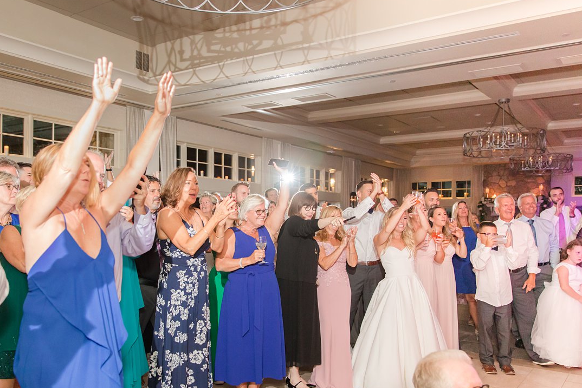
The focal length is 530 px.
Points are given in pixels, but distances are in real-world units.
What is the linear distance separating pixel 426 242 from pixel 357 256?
0.72 m

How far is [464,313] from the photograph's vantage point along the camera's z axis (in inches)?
322

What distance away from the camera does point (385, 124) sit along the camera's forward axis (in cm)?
1217

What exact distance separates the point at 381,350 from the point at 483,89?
17.9ft

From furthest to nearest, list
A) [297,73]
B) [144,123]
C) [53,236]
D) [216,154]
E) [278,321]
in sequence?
[216,154] → [144,123] → [297,73] → [278,321] → [53,236]

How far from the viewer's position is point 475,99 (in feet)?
31.3

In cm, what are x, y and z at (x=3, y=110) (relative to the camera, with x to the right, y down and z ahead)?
(-356, -103, 641)

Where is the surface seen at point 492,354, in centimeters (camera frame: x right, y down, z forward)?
(187, 150, 502)

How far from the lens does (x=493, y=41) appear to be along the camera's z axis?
18.4 ft

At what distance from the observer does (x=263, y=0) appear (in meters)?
6.06

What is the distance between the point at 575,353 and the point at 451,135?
8.96 metres

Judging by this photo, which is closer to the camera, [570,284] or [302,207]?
[302,207]

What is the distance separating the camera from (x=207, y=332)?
3.25 metres

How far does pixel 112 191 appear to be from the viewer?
209 cm

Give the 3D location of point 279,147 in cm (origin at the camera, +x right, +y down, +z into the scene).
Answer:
(-25, -99, 1151)

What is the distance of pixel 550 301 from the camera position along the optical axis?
522 cm

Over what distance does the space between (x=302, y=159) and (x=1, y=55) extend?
24.8 ft

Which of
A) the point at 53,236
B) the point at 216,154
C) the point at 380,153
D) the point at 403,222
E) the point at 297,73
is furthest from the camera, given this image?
the point at 380,153

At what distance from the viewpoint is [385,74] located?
6845mm

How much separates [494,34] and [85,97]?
210 inches

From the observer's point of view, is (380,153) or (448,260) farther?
(380,153)

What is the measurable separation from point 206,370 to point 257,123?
731cm

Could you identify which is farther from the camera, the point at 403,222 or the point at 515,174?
the point at 515,174
